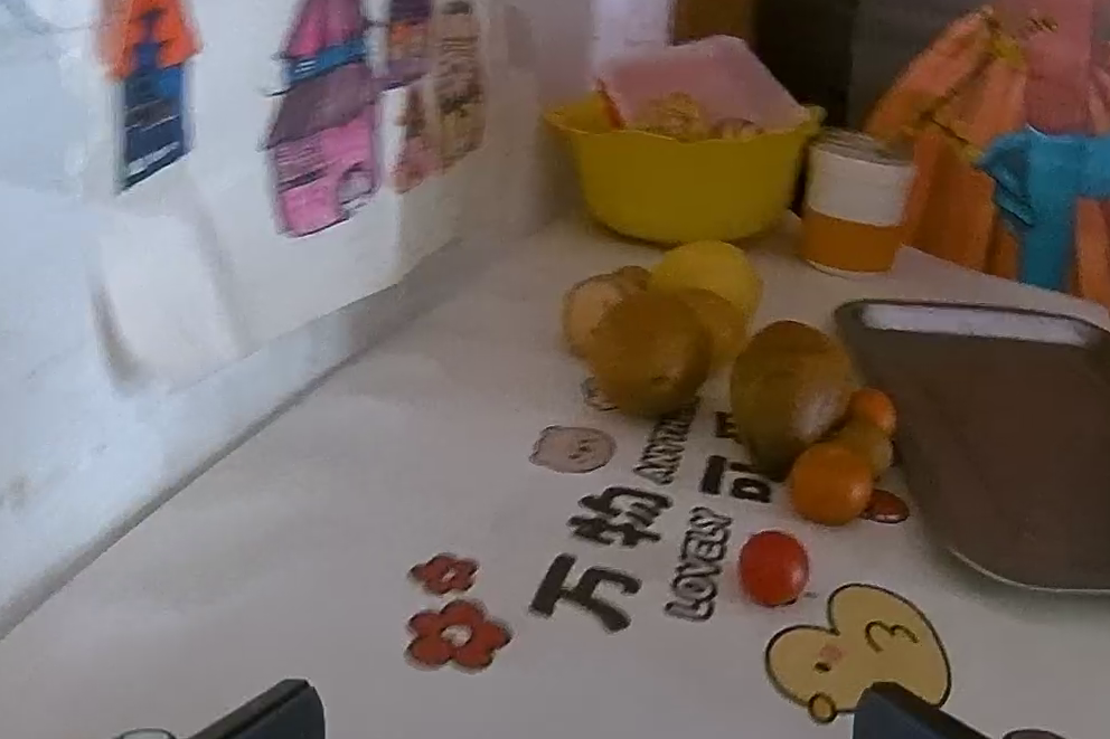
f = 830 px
For the red fruit at [772, 567], the width is 2 centimeters.
Weighing the empty tray at [1075, 448] against the red fruit at [772, 567] for camera distance, the nearer is the red fruit.
The actual distance between the empty tray at [1075, 448] and the red fruit at [772, 567] is close to 23 centimeters.
